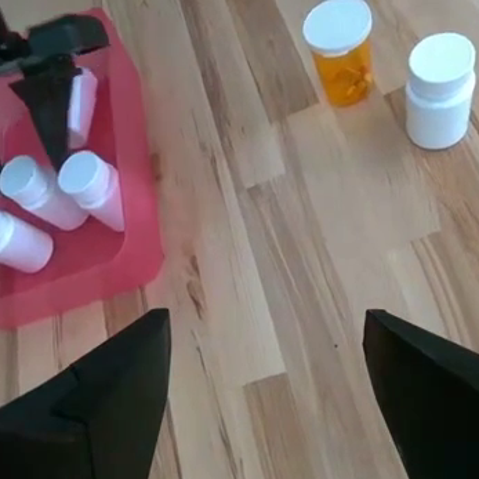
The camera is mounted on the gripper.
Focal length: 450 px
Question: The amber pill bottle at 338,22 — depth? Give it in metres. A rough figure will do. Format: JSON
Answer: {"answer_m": 0.30}

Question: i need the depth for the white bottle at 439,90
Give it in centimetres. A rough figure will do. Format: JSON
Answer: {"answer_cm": 26}

